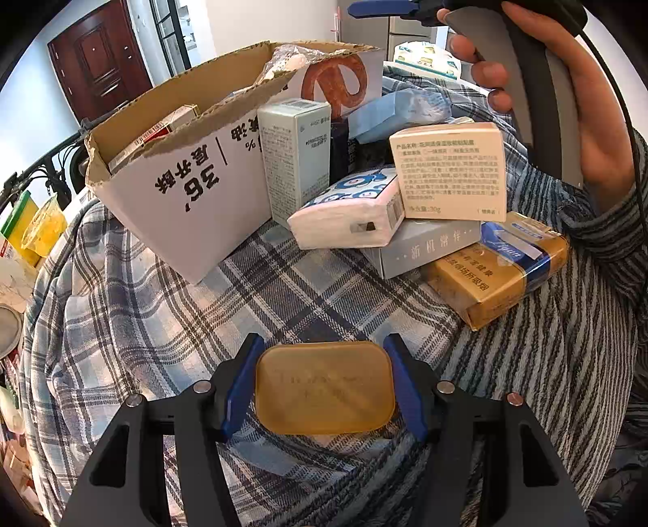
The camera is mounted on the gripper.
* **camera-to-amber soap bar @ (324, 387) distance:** 0.097 m
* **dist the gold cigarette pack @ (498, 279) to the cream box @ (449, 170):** 0.054 m
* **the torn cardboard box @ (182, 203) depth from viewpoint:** 0.104 m
